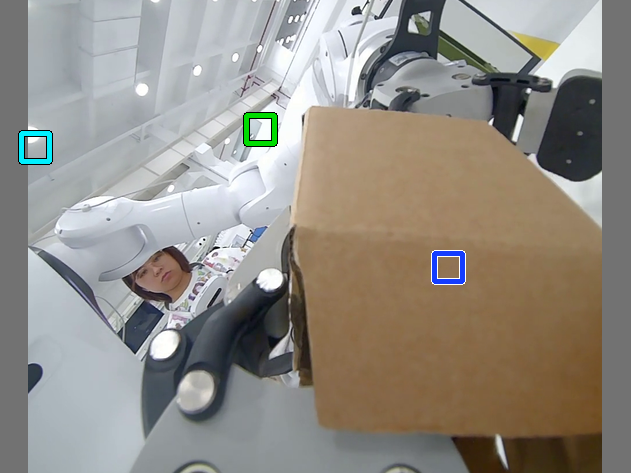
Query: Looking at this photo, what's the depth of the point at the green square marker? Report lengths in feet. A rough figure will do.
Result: 20 feet
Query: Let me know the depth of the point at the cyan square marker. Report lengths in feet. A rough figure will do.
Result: 10 feet
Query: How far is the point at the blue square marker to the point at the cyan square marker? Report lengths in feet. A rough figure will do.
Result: 16 feet
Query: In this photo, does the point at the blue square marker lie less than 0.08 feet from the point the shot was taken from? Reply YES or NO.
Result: NO
